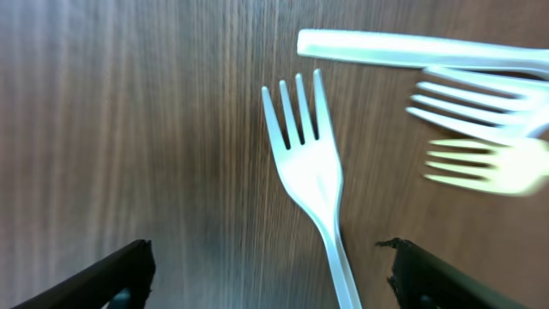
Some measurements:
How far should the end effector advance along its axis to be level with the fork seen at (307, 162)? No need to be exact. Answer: 0.04 meters
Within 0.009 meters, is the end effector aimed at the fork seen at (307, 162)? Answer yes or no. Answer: No
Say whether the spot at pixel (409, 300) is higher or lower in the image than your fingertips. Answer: Lower
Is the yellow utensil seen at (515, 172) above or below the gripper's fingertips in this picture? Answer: Above
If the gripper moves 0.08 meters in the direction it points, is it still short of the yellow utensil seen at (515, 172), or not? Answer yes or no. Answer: No
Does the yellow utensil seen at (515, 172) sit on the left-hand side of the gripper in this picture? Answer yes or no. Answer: No
